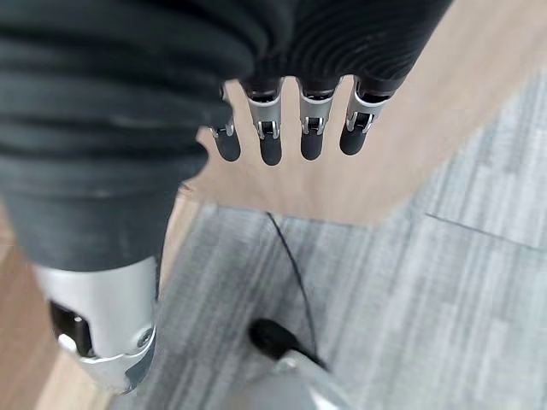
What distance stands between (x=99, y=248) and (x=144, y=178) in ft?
0.068

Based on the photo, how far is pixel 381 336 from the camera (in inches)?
23.39

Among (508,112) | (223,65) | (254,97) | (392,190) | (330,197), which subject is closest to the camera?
(223,65)

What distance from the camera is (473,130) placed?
22.1 centimetres

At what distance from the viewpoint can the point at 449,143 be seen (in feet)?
0.809

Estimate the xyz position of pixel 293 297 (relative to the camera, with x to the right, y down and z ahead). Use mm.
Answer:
(77, 186, 628)

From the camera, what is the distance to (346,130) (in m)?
0.147

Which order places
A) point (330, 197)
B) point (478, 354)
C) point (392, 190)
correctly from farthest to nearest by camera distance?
point (478, 354)
point (330, 197)
point (392, 190)

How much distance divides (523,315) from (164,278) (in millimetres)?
808

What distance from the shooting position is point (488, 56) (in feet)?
0.489

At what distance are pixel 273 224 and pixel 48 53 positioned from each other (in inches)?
24.72

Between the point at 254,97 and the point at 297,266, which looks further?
the point at 297,266

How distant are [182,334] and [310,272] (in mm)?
334

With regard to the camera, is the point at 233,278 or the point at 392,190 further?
the point at 233,278

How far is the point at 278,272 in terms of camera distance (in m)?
0.642

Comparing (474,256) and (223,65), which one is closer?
(223,65)

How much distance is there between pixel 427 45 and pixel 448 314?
0.624m

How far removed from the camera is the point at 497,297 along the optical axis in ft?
1.930

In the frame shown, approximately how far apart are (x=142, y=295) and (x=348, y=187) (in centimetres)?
38.6

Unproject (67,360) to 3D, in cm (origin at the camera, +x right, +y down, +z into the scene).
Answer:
(-40.9, 30.2, 57.2)

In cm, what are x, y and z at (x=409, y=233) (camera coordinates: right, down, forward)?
(35.0, 3.7, 63.3)

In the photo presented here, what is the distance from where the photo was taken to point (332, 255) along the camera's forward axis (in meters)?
0.639

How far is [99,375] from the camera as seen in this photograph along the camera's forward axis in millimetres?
91
